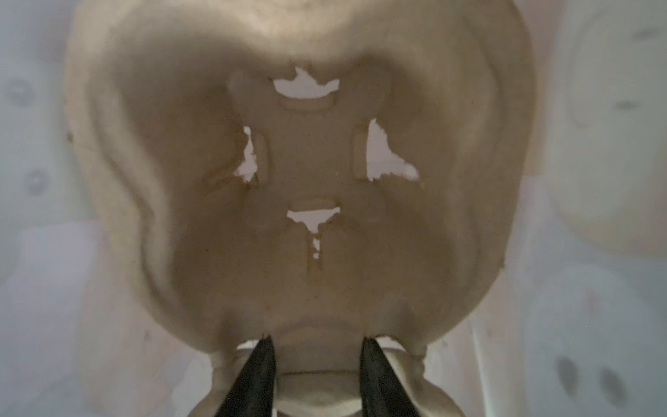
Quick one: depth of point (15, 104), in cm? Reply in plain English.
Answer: Somewhere near 15.9 centimeters.
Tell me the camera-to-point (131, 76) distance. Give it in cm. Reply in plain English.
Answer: 5.7 centimeters, roughly.
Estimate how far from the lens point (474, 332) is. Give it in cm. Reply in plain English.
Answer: Around 23.2 centimeters.
